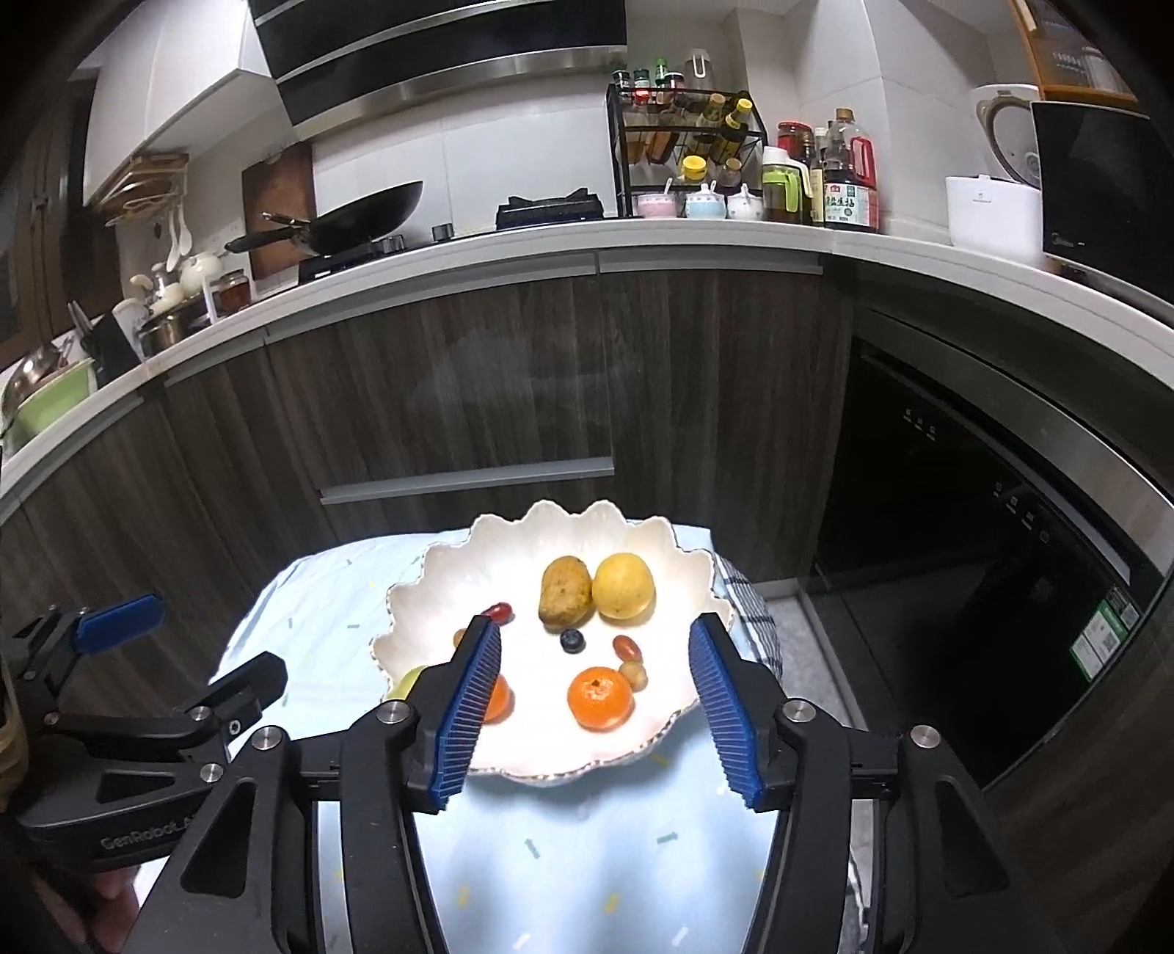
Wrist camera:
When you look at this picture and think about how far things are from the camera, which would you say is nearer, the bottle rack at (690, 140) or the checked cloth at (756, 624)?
checked cloth
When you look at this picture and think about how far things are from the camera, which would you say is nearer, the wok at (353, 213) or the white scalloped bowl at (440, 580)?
white scalloped bowl
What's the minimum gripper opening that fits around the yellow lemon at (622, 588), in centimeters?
5.4
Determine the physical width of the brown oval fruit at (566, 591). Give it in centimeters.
4.5
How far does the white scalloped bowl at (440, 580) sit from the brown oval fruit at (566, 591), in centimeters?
12.1
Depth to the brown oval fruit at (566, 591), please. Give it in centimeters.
38.9
